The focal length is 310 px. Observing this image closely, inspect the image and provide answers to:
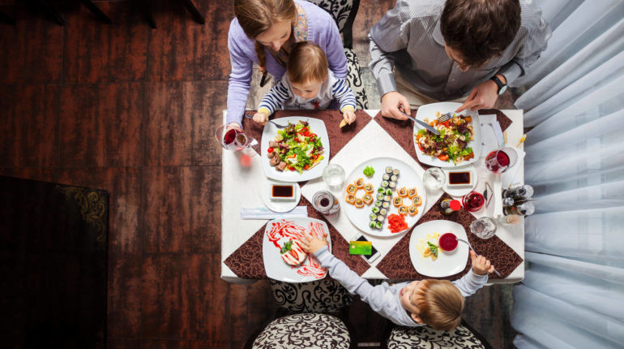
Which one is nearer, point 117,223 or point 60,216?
point 60,216

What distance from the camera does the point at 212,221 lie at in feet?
8.05

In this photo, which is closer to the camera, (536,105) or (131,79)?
(536,105)

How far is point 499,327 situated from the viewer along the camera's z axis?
2.25 meters

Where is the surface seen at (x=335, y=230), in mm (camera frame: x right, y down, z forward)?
(112, 270, 1516)

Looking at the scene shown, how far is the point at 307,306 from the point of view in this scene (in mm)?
1775

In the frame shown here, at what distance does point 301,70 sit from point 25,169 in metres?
2.64

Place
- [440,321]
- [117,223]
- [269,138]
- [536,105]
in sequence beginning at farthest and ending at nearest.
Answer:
[117,223]
[536,105]
[269,138]
[440,321]

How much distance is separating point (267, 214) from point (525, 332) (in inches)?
68.3

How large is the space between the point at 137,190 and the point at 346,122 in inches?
74.0

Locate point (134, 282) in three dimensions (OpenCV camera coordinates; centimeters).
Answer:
(-139, 85, 244)

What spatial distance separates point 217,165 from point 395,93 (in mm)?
1520

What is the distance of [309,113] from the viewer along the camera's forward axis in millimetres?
1586

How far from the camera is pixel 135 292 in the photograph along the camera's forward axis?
7.98 ft

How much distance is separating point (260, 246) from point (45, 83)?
2.54 metres

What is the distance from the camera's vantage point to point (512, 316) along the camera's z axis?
6.78ft

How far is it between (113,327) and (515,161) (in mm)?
2944

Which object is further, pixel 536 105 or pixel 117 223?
pixel 117 223

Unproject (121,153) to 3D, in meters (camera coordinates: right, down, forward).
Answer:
(-1.56, -0.17, 2.55)

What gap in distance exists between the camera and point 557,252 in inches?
67.0

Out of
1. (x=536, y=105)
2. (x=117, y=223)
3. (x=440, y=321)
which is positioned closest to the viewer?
(x=440, y=321)

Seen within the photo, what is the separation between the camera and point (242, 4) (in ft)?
3.93

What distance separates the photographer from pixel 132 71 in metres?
2.60
